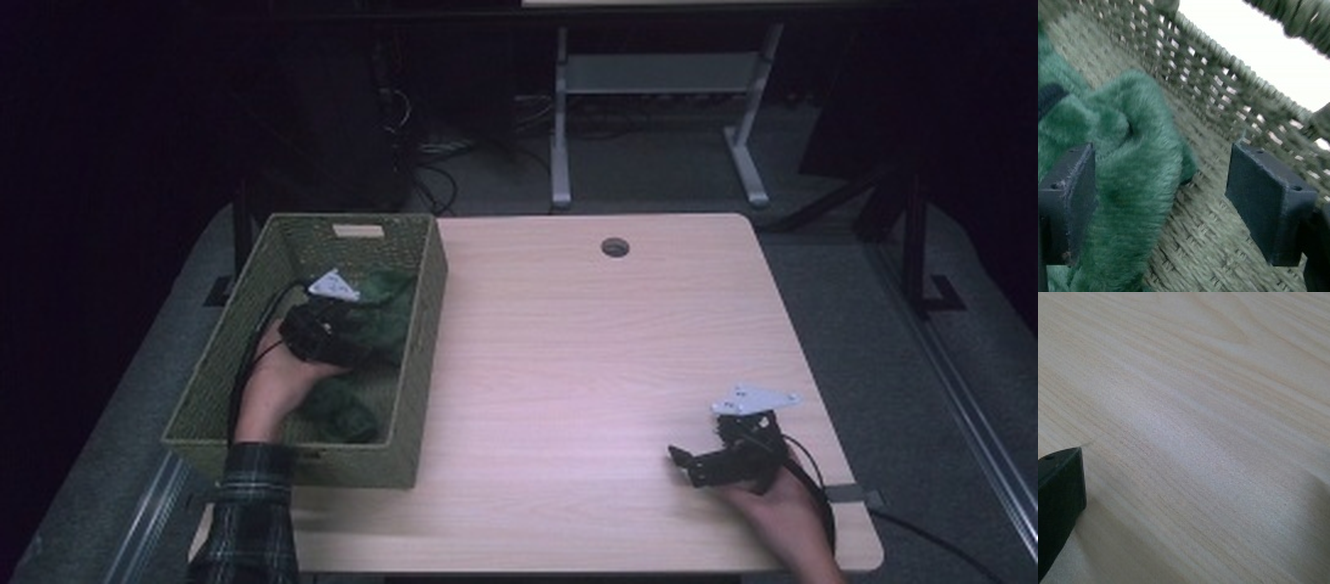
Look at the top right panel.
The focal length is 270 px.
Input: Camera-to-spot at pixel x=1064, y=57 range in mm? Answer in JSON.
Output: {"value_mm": 195}
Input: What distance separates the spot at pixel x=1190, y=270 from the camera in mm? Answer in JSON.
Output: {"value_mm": 163}
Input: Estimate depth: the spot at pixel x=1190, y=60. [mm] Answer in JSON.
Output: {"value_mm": 163}
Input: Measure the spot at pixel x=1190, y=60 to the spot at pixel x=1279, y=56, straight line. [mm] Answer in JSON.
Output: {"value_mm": 98}
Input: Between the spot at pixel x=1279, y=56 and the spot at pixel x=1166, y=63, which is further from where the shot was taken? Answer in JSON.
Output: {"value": "spot at pixel x=1279, y=56"}
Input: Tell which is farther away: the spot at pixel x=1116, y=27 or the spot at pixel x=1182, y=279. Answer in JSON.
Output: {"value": "spot at pixel x=1116, y=27"}
